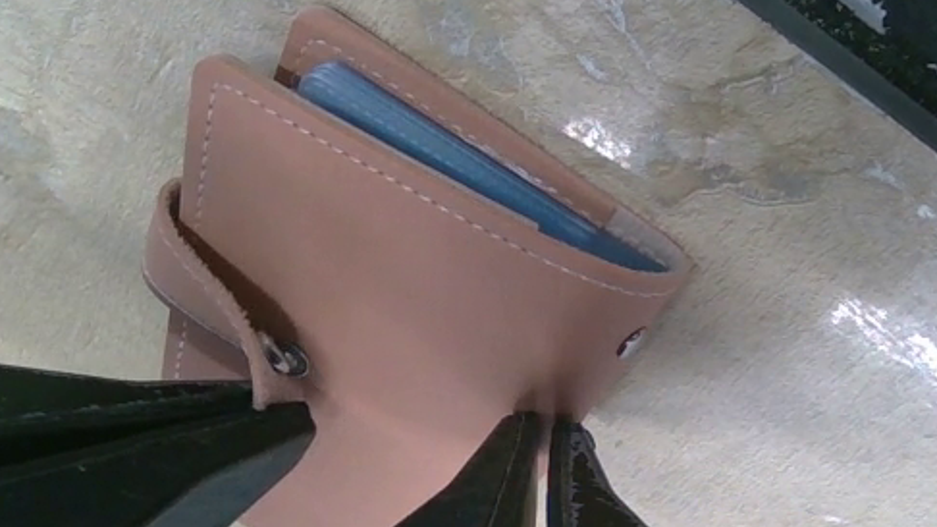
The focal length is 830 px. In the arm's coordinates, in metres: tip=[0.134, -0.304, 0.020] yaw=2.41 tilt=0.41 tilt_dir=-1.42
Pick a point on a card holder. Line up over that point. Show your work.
Card holder: at (361, 286)
Spot straight below the gripper: (566, 393)
Offset right in the image ≈ -0.031 m
Offset up in the image ≈ 0.027 m
Image right, in the arm's axes = (cos(yaw), sin(yaw)) = (cos(2.41), sin(2.41)) = (-0.744, 0.668)
Image up, in the arm's axes = (-sin(yaw), cos(yaw)) = (-0.668, -0.744)
Move = offset right × image right + offset up × image up = -0.031 × (-0.744, 0.668) + 0.027 × (-0.668, -0.744) = (0.005, -0.041) m
Target = tip + move = (0.134, -0.304) + (0.005, -0.041) = (0.139, -0.345) m
Length of the move = √(0.005² + (-0.041)²) = 0.041 m
Lined up before the move (within 0.02 m)? 0.041 ≥ 0.02, so no
